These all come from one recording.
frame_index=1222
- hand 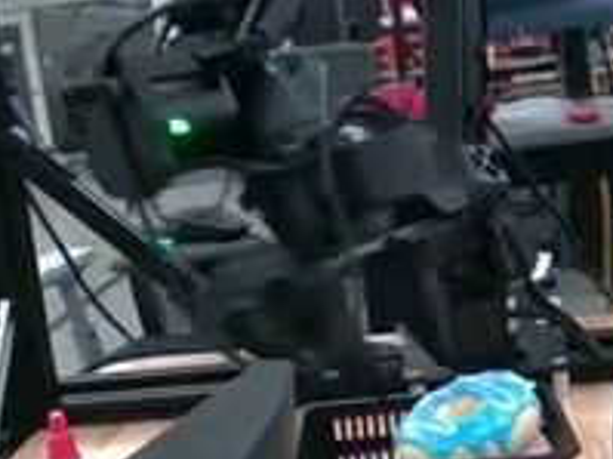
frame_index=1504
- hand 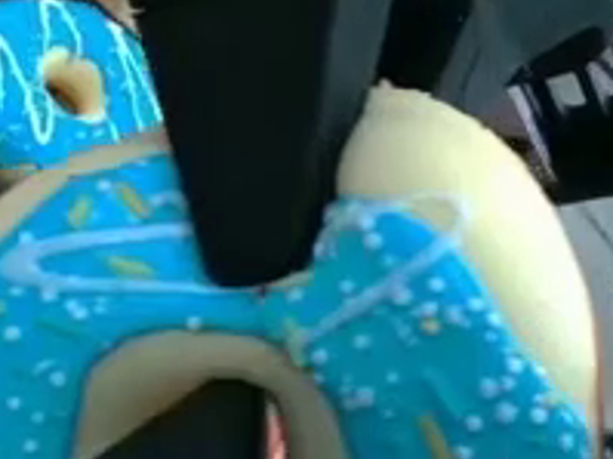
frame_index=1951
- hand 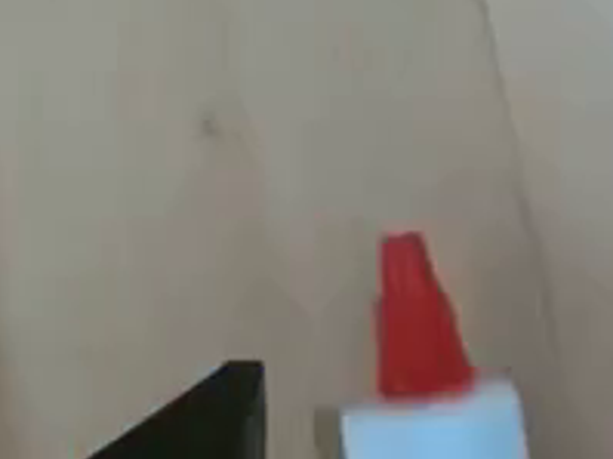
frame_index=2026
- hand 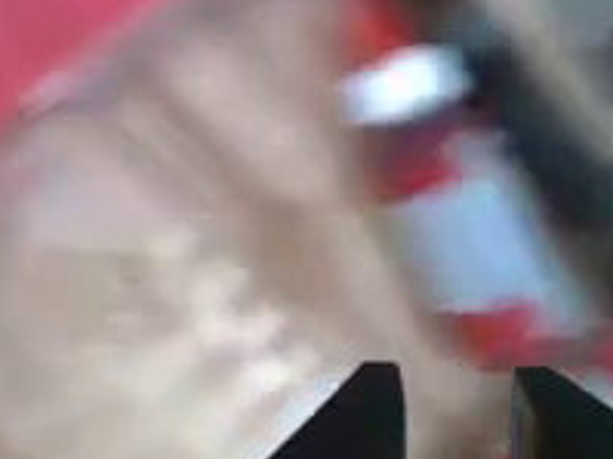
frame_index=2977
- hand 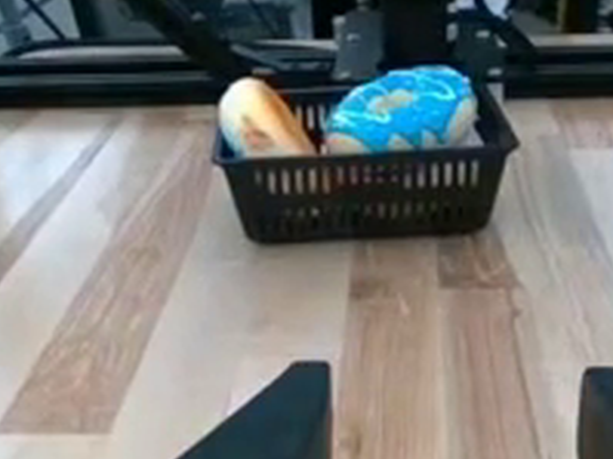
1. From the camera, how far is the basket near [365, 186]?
Approximately 51.5 centimeters.
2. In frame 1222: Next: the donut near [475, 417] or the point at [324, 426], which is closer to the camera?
The donut near [475, 417].
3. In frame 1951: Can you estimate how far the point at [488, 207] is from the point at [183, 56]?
Approximately 5.9 centimeters.
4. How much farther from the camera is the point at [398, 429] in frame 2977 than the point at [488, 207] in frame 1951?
21.7 centimeters.
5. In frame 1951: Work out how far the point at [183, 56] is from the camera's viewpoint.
Approximately 17.6 centimeters.
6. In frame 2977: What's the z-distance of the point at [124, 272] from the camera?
Approximately 51.9 centimeters.
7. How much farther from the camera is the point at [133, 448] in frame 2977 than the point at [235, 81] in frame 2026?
8.8 centimeters.
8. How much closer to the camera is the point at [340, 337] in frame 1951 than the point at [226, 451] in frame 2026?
12.5 centimeters.
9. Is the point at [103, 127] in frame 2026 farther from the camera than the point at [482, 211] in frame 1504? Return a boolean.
True
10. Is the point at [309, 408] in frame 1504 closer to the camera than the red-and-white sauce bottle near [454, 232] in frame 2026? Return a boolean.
True
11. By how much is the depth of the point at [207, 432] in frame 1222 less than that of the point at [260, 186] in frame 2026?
21.3 centimeters.
